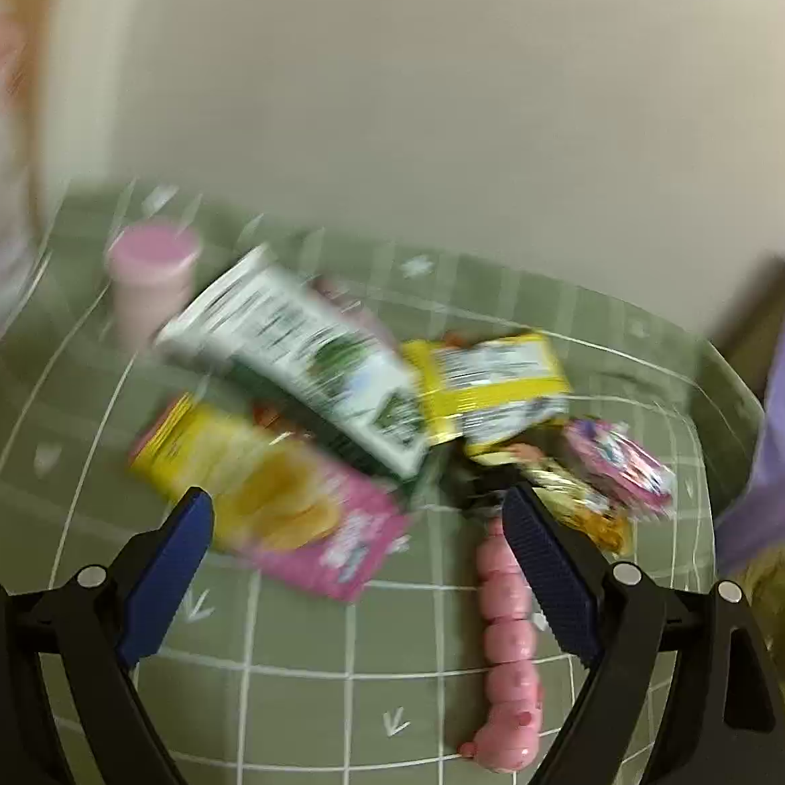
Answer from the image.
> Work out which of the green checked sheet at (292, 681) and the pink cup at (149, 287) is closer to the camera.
green checked sheet
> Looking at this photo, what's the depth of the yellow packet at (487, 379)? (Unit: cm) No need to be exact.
23
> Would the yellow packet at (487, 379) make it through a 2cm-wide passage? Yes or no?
No.
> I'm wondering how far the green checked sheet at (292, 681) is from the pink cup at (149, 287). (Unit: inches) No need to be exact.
8
